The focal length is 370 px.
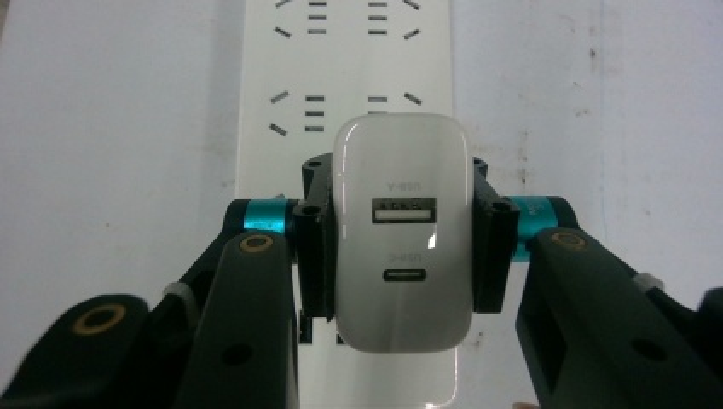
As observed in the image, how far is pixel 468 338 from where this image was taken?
16.7cm

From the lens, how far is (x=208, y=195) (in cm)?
17.3

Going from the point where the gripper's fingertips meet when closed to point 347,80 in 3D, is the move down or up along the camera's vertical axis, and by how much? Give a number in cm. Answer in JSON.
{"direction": "up", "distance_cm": 5.6}

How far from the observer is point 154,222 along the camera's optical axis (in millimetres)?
171

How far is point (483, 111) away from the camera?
18.1cm

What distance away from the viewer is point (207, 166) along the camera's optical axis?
6.87 inches

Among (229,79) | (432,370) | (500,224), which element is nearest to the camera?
(500,224)

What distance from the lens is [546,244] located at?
0.075 m

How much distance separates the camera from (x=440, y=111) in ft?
0.491

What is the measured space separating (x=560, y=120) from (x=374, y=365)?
14.5 centimetres

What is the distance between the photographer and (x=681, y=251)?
0.571 feet

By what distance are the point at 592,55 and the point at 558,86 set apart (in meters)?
0.025

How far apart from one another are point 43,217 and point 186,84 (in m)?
0.090

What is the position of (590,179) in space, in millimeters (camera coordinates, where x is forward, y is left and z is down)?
(178, -111, -11)

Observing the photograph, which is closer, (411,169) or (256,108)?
(411,169)

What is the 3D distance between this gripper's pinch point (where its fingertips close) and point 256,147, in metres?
0.067

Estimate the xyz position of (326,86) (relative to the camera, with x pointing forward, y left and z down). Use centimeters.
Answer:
(15.0, 1.4, -4.8)

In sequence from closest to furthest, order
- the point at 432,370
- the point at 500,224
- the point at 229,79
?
1. the point at 500,224
2. the point at 432,370
3. the point at 229,79

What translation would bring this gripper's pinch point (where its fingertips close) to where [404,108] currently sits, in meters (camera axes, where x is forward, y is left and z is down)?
(0.037, -0.009, -0.045)

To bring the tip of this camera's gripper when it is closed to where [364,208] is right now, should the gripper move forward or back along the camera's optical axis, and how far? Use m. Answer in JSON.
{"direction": "back", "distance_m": 0.020}

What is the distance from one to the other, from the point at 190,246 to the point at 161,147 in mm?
50

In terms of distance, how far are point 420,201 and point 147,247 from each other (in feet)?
0.454

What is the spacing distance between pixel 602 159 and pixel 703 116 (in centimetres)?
5.7

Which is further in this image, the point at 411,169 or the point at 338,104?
the point at 338,104

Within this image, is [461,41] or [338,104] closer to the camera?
[338,104]

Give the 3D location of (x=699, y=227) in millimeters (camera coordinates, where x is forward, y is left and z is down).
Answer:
(176, -162, 11)

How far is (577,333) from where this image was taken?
0.058 m
